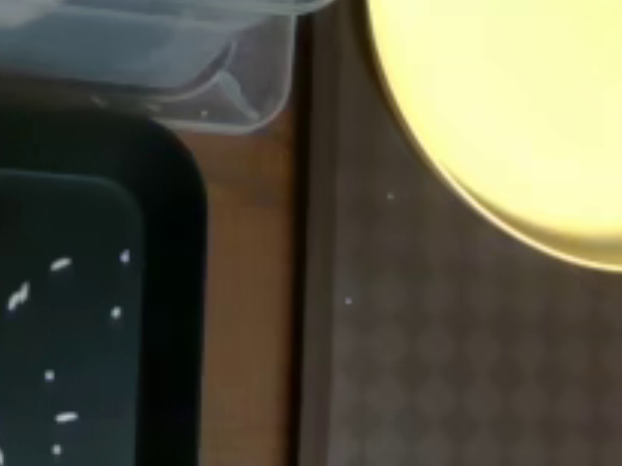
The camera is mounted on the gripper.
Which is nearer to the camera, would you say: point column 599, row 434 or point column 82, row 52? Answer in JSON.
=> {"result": "point column 82, row 52"}
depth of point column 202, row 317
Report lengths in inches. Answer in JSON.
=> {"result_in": 11.3}
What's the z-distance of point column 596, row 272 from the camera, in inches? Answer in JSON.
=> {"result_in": 14.2}
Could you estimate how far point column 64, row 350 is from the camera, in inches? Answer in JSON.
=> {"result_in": 11.5}
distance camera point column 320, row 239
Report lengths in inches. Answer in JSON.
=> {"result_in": 12.8}
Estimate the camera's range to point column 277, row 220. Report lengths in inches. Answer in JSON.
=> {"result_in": 12.7}
